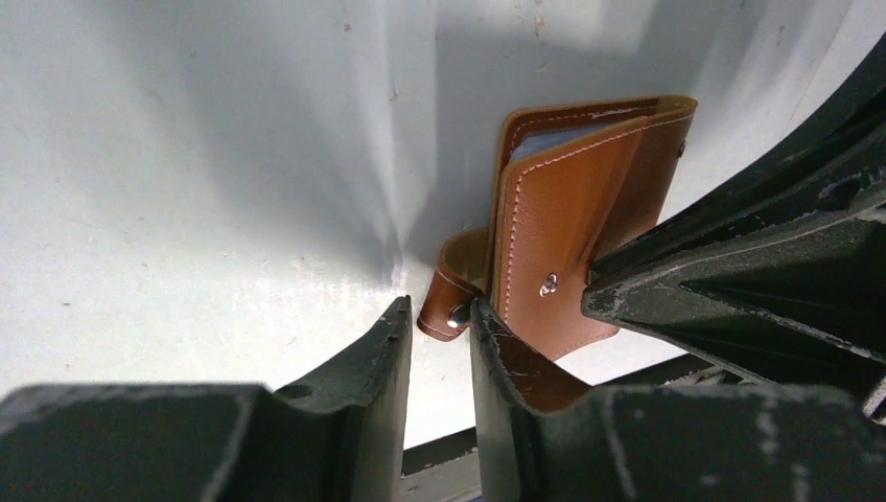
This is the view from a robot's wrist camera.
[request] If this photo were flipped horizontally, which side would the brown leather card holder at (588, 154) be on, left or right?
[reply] left
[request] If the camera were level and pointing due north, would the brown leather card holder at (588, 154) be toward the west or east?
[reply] east
